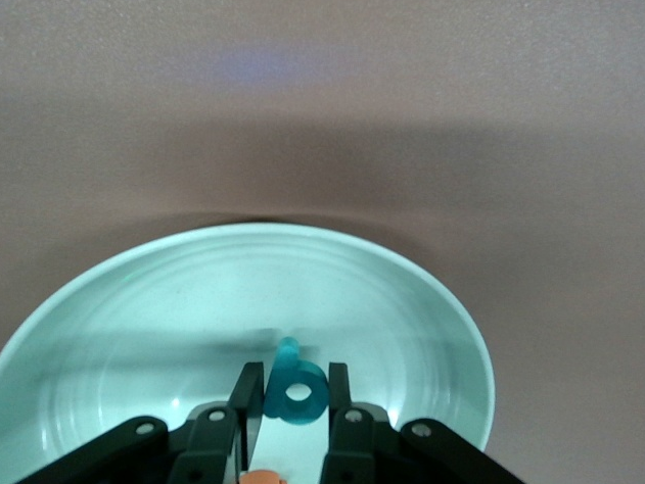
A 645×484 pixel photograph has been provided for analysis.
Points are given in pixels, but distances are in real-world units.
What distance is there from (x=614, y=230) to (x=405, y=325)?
105 mm

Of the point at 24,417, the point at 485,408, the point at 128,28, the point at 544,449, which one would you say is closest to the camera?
the point at 128,28

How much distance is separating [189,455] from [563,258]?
16.9 cm

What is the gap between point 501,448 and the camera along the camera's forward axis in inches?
8.55

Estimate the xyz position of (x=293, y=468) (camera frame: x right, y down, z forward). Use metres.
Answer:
(-0.014, 0.111, 0.192)

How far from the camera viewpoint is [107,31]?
0.121 meters

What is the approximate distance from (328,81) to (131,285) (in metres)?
0.098

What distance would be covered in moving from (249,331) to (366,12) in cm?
12.4

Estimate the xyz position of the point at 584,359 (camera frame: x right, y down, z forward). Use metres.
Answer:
(0.135, 0.061, 0.201)

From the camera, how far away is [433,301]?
0.494 ft

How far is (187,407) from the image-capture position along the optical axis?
170mm

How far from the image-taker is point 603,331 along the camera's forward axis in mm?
196

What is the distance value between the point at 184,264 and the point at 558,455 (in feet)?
0.773

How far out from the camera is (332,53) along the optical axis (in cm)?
13.3

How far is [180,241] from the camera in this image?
0.402ft

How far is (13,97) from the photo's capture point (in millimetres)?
125

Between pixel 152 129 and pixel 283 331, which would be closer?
pixel 152 129

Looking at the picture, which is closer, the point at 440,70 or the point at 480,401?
the point at 440,70

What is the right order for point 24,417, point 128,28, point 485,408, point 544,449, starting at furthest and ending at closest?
point 544,449 → point 485,408 → point 24,417 → point 128,28

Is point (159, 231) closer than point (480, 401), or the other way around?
point (159, 231)

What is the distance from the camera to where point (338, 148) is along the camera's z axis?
144mm

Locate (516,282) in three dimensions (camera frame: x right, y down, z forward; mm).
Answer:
(88, 18, 177)

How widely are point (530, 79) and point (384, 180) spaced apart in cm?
6.5
